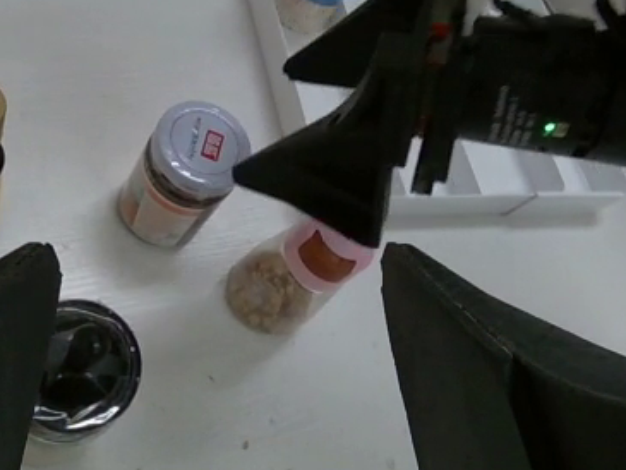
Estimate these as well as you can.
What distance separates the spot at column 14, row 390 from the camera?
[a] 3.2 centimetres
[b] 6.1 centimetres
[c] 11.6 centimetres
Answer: c
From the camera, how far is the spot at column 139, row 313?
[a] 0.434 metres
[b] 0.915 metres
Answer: a
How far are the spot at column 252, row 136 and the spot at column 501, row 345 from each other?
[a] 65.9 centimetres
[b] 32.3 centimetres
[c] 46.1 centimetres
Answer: c
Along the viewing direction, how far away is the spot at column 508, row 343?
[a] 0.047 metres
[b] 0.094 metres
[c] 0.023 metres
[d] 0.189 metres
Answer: b
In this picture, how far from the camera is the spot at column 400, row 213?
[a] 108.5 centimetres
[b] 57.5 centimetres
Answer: b
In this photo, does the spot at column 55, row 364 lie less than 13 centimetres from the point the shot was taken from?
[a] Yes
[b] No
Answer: b
